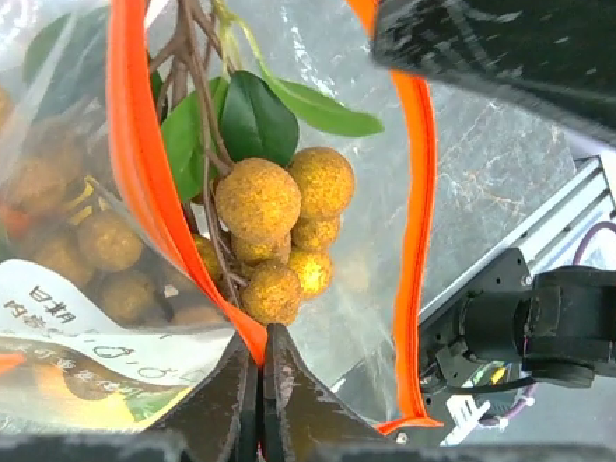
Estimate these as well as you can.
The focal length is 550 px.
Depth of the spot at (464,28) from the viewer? 98 mm
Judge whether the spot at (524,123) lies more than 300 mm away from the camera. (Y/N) Y
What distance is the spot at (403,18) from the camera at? 101 mm
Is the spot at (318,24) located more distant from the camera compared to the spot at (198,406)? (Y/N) Y
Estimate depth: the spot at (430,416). 481 mm
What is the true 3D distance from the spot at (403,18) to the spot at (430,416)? 440 mm
